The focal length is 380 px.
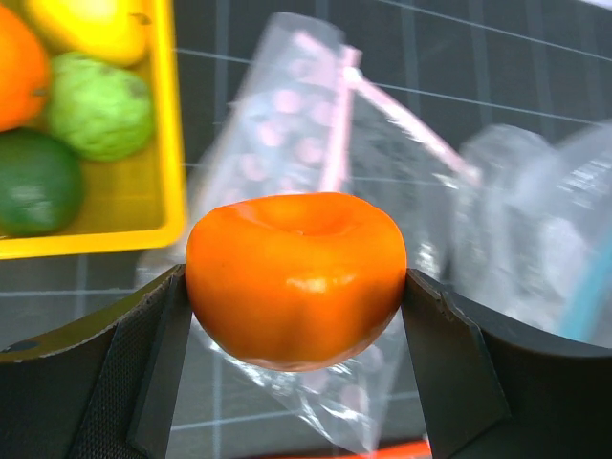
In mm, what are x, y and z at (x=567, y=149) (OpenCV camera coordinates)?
(348, -109, 496)

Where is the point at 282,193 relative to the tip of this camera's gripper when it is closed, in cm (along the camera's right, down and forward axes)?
(-1.8, -5.2, 18.3)

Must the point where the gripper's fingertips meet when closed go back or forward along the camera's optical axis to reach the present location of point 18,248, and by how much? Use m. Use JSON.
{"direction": "forward", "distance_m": 0.075}

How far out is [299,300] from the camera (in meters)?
0.105

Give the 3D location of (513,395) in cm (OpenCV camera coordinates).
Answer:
(3.9, 3.1, 7.0)

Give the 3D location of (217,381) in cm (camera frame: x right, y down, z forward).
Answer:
(-7.4, 12.3, 30.8)

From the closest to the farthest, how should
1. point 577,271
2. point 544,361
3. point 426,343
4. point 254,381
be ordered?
point 544,361, point 426,343, point 254,381, point 577,271

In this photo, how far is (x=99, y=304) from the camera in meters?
0.287

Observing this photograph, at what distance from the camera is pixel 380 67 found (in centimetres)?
41.1

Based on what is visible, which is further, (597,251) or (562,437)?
(597,251)

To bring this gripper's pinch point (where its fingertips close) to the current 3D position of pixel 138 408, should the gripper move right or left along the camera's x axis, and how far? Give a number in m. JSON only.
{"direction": "left", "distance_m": 0.040}

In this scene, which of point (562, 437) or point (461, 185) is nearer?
point (562, 437)

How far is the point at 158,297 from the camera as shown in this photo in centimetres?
11.0

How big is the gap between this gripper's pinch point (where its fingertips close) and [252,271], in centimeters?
4.4

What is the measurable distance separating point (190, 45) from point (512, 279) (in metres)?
0.420

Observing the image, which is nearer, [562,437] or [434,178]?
[562,437]

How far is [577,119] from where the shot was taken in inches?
20.12

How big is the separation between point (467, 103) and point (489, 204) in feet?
0.405

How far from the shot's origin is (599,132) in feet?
1.712

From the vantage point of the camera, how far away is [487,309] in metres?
0.100

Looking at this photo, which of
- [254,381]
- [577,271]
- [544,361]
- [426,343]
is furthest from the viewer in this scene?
[577,271]

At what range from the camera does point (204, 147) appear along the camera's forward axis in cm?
33.2

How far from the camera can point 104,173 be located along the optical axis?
0.977 ft

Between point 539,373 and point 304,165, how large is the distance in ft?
0.963

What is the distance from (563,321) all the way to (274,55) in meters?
0.447

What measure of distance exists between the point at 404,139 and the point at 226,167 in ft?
0.662

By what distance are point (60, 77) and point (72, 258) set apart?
13.0cm
